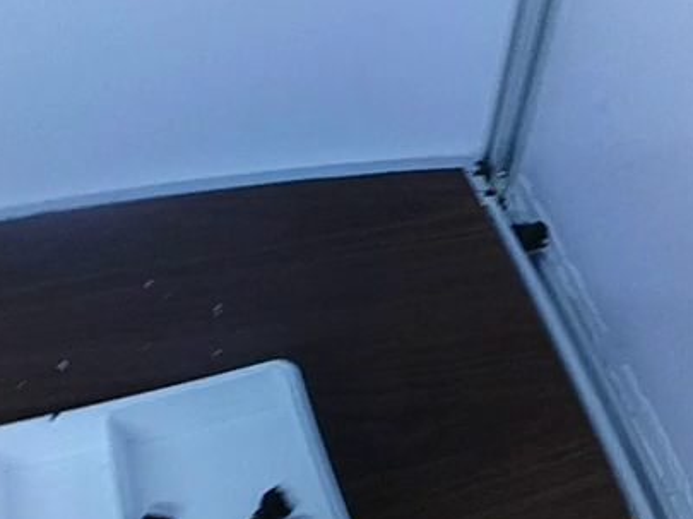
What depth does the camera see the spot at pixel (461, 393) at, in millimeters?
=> 345 mm.
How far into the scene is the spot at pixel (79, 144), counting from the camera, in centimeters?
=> 45.4 cm.
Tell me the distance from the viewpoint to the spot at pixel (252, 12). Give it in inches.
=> 16.3 in.
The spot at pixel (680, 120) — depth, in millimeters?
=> 307 mm.
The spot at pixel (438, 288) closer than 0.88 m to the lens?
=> Yes.
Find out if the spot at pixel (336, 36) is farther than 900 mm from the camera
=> No.
